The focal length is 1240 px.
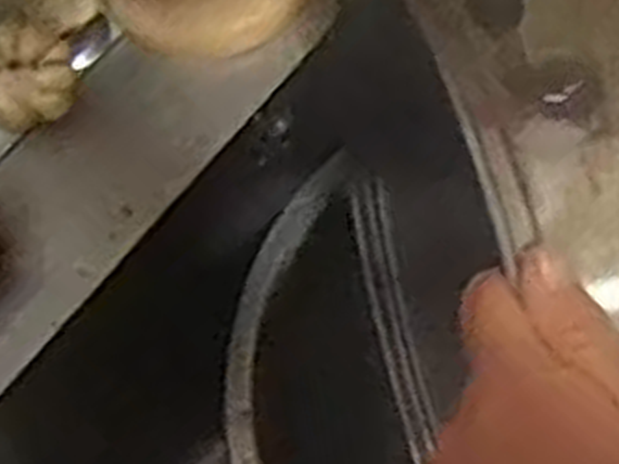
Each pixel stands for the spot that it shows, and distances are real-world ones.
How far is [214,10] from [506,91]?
20.0 cm

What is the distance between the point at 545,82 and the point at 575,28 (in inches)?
0.93

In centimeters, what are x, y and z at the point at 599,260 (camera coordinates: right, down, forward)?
(8.4, 0.8, 35.2)

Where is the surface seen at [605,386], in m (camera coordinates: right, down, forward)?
(0.078, 0.041, 0.323)

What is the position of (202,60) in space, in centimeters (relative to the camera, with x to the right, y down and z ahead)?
(-4.6, -7.5, 54.6)

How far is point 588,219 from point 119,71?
26.9cm

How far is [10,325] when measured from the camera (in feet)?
1.63

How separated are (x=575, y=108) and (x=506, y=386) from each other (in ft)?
0.30

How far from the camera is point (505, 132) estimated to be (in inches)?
14.03

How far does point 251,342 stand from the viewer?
0.58 m

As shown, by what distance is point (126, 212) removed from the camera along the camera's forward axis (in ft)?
1.71

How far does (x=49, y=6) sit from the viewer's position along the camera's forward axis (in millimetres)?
541

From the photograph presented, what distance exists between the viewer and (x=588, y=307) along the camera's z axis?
33.2 cm

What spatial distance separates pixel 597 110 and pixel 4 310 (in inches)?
10.08

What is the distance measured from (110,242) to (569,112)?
0.724ft

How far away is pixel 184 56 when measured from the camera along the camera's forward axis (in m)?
0.55

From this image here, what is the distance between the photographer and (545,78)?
37.0cm

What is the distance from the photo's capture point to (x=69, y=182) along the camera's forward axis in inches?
20.95
